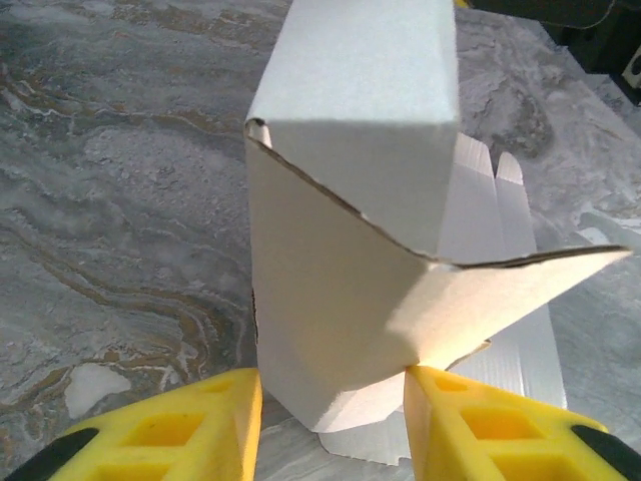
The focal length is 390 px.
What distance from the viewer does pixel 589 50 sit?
139 millimetres

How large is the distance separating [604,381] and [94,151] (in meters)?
0.33

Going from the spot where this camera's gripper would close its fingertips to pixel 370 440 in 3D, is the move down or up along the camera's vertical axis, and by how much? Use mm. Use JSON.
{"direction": "down", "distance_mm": 55}

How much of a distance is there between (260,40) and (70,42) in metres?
0.12

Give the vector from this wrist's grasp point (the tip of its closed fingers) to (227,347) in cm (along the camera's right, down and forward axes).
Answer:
(-4.5, 1.2, 8.2)

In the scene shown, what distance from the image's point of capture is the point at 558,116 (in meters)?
0.41

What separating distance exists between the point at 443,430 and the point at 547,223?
0.961ft

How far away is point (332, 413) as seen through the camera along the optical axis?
0.12 m

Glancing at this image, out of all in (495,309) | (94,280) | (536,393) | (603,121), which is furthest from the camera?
(603,121)

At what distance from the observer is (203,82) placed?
0.25 meters

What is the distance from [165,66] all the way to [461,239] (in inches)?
8.68

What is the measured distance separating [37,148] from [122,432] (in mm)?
181

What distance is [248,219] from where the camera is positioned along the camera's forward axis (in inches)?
8.34

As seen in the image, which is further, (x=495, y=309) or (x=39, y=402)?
(x=39, y=402)

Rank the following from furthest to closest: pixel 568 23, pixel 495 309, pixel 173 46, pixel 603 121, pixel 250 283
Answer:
pixel 603 121
pixel 173 46
pixel 250 283
pixel 568 23
pixel 495 309

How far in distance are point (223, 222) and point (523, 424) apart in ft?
0.55

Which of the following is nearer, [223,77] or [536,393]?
[536,393]

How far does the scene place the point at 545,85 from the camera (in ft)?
1.43

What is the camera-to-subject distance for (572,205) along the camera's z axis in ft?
1.10

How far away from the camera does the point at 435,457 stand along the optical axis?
69 mm

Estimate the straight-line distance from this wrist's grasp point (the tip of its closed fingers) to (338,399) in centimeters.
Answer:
2.2

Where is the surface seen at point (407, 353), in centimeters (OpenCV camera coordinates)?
(1.8, 2.4, 8.5)

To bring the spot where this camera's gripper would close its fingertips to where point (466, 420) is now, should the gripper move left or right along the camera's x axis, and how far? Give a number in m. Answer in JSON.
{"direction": "right", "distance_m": 0.024}

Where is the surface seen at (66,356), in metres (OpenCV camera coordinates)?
(-0.101, 0.045, 0.152)

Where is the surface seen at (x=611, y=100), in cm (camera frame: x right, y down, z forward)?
(36.3, -17.8, 49.4)

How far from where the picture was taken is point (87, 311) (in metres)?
0.16

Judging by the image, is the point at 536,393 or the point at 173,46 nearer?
the point at 536,393
